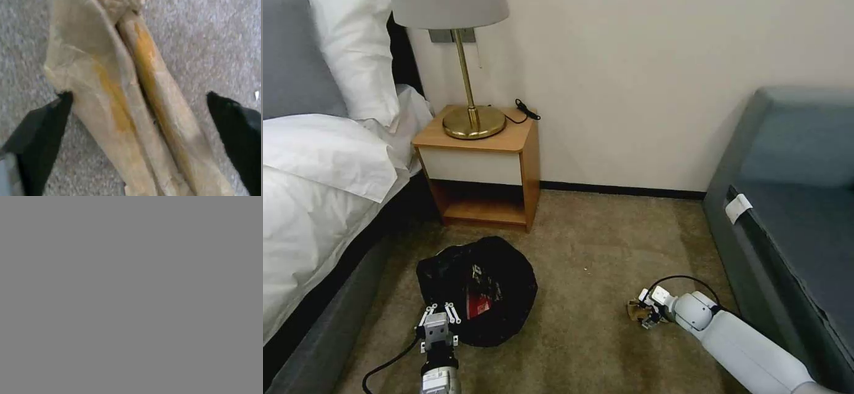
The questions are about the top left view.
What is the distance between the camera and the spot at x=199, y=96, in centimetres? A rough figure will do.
Around 17 cm.
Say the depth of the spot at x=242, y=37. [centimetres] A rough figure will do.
Around 19 cm.
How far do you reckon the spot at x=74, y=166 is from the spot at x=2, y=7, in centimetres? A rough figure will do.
Around 9 cm.
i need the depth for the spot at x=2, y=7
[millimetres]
Around 109 mm.
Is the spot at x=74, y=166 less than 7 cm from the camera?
No.
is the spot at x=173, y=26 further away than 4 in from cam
Yes.
